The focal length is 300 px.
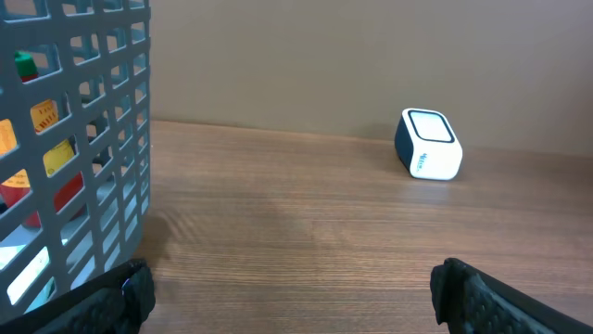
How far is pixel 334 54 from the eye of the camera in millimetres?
556

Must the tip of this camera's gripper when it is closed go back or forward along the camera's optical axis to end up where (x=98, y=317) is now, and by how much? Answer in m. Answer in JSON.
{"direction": "back", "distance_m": 0.024}

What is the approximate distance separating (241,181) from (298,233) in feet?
0.433

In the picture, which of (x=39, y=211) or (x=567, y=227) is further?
(x=567, y=227)

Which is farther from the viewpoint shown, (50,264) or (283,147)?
(283,147)

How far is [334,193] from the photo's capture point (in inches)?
17.72

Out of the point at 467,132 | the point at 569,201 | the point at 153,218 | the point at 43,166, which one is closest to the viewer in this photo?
the point at 43,166

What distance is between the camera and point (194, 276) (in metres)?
0.294

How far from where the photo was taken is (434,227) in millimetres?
407

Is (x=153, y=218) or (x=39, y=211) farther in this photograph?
(x=153, y=218)

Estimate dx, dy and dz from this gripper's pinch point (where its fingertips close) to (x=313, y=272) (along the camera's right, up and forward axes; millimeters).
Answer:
(18, -76, 222)

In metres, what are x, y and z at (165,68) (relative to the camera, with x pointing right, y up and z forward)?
(-0.242, 0.183, 0.549)

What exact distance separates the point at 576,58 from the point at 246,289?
746mm

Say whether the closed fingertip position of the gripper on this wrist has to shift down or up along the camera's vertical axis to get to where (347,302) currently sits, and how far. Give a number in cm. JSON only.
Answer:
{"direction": "down", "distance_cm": 9.6}

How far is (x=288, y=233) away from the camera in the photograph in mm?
365

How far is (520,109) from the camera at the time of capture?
2.084 feet

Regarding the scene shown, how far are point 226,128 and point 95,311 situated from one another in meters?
0.551

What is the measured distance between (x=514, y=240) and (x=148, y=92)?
1.579ft

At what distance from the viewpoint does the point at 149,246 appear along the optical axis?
1.051 ft

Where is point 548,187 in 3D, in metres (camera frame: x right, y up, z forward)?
(0.466, -0.037, 0.551)

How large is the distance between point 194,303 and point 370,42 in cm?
50.2

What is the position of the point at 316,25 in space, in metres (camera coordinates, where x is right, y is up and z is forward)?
(0.034, 0.251, 0.528)

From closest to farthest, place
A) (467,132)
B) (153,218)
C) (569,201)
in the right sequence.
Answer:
(153,218) → (569,201) → (467,132)

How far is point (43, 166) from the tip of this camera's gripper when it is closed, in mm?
135

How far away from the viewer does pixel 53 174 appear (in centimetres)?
15.3

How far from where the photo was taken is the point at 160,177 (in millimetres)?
431

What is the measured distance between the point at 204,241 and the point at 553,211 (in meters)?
0.539
